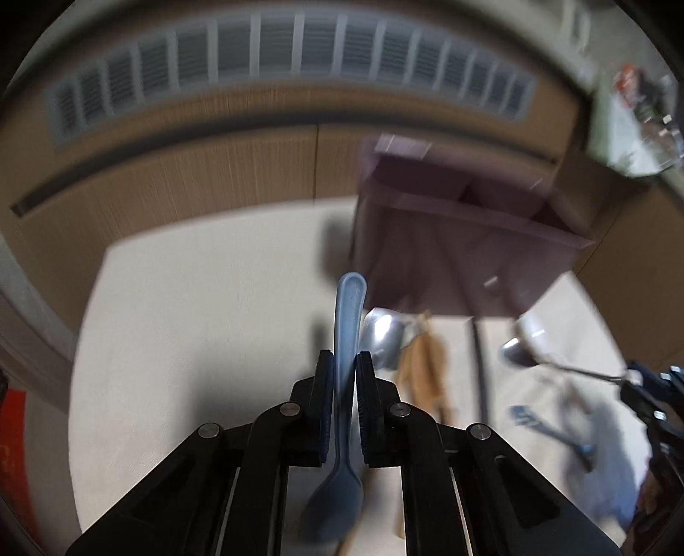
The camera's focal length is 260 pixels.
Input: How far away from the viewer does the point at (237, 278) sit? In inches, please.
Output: 9 in
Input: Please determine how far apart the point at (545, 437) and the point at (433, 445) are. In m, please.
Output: 0.18 m
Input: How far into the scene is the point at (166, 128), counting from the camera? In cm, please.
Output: 18 cm
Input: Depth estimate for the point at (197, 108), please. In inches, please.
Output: 7 in
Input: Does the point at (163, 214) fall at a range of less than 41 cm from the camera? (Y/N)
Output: Y
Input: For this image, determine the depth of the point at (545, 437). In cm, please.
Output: 14 cm
